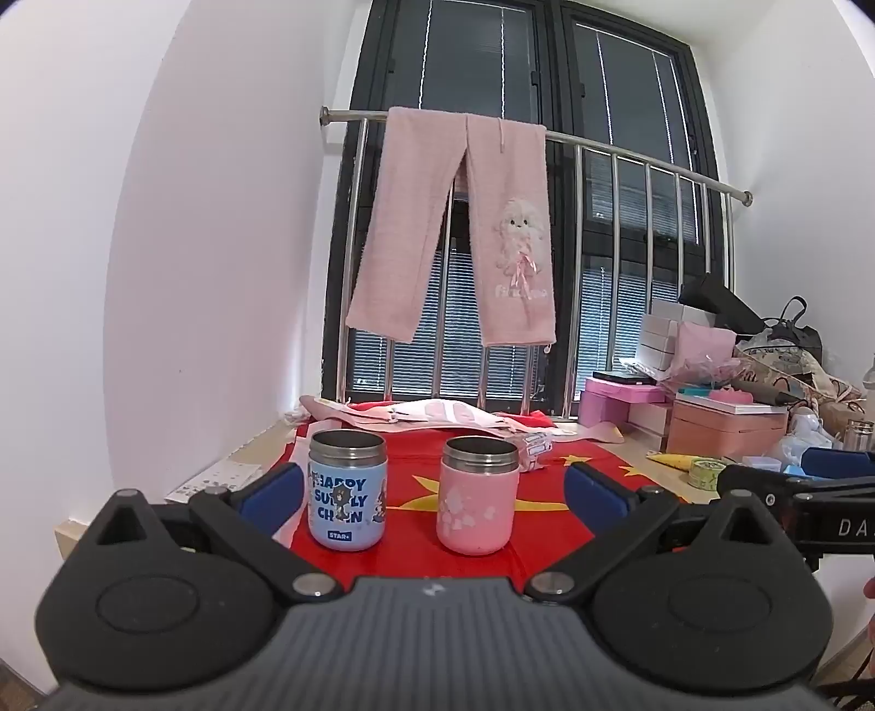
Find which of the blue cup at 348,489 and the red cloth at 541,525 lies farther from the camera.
red cloth
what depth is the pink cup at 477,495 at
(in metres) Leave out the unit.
0.384
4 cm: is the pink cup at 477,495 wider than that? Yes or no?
yes
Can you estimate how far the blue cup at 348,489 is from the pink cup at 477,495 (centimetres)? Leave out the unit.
12.5
